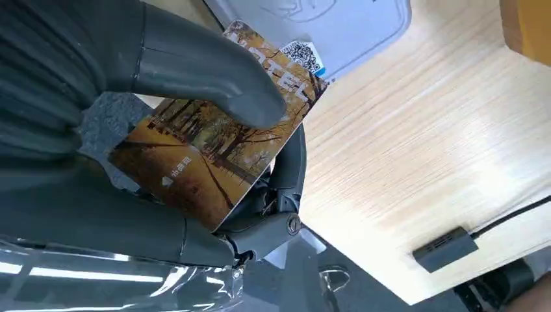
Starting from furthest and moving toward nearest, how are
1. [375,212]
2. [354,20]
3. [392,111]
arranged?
1. [375,212]
2. [392,111]
3. [354,20]

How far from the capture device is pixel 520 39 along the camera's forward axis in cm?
18.7

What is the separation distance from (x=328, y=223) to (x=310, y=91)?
0.214m

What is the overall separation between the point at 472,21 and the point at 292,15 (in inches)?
5.38

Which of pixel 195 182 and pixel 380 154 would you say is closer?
pixel 195 182

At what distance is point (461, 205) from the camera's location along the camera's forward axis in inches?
13.29

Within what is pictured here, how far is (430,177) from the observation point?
292 millimetres

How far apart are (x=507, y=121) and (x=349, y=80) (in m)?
0.174

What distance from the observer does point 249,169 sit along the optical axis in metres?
0.113

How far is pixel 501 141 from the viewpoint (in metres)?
0.277

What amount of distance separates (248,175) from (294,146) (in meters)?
0.035

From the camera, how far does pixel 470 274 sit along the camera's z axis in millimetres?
466

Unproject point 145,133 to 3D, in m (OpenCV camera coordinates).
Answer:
(-0.055, -0.010, 0.118)

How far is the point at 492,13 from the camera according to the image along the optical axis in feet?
0.624

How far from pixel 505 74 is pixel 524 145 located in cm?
11.1

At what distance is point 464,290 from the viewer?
233.3cm

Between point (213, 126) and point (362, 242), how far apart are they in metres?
0.293

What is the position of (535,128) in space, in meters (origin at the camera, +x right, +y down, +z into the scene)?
(0.255, -0.029, 0.273)

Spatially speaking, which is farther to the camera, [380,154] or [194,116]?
[380,154]

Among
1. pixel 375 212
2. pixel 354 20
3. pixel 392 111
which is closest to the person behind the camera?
pixel 354 20

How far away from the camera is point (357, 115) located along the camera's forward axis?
0.224 meters

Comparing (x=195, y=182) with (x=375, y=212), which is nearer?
(x=195, y=182)

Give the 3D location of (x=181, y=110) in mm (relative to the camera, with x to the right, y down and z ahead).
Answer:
(-41, -21, 122)
